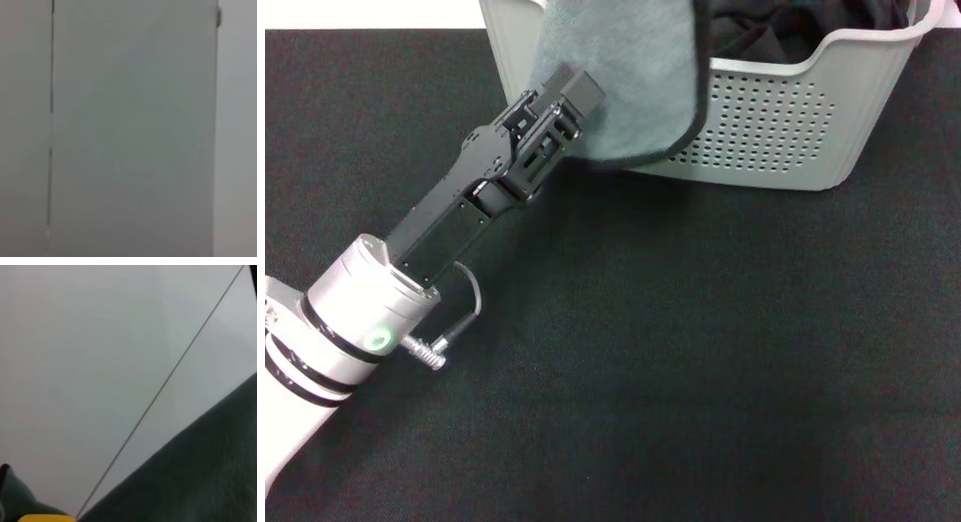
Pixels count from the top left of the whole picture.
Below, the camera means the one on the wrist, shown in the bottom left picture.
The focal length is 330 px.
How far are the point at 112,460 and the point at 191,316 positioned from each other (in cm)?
35.3

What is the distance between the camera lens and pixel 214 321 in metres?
0.786

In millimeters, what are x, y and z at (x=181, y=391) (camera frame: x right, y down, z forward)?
(118, -5, 722)

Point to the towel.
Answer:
(214, 468)

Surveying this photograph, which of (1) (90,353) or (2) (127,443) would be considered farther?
(2) (127,443)

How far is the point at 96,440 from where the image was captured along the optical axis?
1.837ft

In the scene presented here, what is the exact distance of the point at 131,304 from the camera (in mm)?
576

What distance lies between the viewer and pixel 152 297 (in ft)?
2.003

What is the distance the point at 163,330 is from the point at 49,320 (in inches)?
9.97

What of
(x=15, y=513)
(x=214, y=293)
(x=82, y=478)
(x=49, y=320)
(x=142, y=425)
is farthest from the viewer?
(x=214, y=293)

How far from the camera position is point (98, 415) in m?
0.556

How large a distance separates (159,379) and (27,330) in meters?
0.294

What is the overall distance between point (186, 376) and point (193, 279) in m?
0.208

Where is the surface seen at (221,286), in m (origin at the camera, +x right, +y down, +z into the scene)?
(0.224, -0.259, 0.785)

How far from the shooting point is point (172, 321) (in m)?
0.663

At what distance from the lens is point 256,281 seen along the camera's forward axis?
2.456m

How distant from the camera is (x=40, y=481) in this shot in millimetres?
497

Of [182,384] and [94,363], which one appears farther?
[182,384]
